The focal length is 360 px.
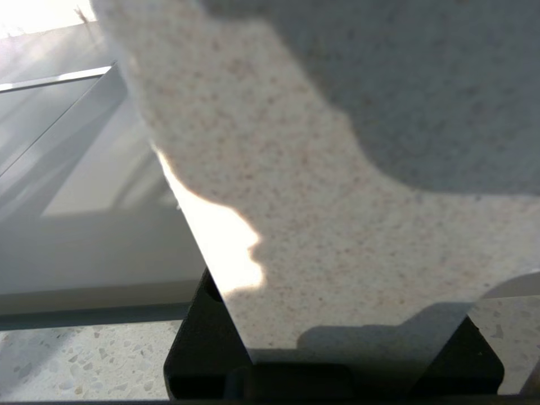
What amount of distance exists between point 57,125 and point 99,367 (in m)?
0.30

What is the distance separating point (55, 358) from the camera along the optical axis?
129 mm

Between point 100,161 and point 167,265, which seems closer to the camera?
point 167,265

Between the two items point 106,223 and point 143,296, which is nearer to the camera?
point 143,296

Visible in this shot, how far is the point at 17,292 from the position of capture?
0.19 meters

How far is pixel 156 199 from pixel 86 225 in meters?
0.04

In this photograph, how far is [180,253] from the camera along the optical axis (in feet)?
0.63

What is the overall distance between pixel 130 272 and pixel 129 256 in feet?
0.04

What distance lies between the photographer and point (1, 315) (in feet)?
0.59

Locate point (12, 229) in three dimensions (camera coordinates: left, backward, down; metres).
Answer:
(0.166, -0.232, 0.018)

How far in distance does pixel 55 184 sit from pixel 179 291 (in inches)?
6.20

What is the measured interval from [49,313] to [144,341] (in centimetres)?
7.9

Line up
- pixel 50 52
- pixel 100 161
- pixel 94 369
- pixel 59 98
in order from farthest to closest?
pixel 50 52 → pixel 59 98 → pixel 100 161 → pixel 94 369

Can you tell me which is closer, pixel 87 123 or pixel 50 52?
pixel 87 123

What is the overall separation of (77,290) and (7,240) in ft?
0.27

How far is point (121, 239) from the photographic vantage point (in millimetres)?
207

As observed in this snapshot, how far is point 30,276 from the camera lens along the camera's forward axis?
19.6cm

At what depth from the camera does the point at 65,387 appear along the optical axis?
119 mm

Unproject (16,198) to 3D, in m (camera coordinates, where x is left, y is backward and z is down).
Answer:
(0.183, -0.260, -0.003)

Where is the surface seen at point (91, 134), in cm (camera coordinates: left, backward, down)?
(15.9, -32.3, -6.1)

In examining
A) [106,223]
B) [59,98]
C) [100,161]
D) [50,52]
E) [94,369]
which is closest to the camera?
[94,369]

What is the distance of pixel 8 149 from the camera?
0.33 metres

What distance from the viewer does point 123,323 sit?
0.14 metres
